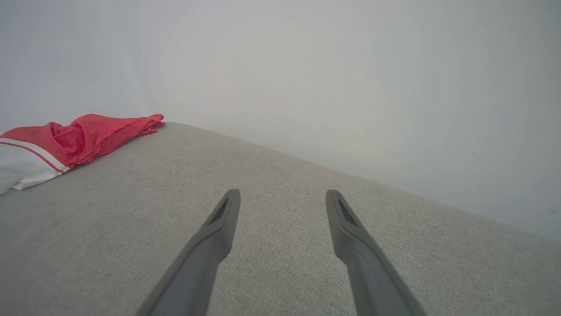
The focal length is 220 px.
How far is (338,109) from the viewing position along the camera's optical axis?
0.452 m

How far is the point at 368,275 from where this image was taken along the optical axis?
2.56 inches

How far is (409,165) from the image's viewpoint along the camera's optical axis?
426 millimetres

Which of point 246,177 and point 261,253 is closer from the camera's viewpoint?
point 261,253

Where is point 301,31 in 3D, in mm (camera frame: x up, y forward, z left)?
(244, 420, -42)

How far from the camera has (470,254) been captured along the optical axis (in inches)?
8.30

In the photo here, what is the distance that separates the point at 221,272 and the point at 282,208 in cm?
9.8

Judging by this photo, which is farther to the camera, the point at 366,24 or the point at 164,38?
the point at 164,38

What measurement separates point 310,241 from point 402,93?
313mm

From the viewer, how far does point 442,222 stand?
252 mm

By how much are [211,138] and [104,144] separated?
186 mm

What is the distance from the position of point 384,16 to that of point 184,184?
402 millimetres

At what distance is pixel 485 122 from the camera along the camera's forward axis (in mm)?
332

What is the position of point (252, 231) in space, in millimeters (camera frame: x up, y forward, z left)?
(-79, 230, 29)

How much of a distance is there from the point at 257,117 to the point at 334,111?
0.214 m

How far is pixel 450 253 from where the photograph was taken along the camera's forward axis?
8.34 inches

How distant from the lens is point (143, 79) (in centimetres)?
79.6

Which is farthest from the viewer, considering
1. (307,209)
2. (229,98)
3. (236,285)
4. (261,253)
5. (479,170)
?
(229,98)

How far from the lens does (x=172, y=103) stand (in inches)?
30.03

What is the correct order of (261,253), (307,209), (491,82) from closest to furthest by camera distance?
(261,253) → (307,209) → (491,82)

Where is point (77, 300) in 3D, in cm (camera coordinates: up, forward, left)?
(-12.2, 17.5, 17.3)

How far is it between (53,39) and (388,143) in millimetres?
984

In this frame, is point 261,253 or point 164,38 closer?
point 261,253
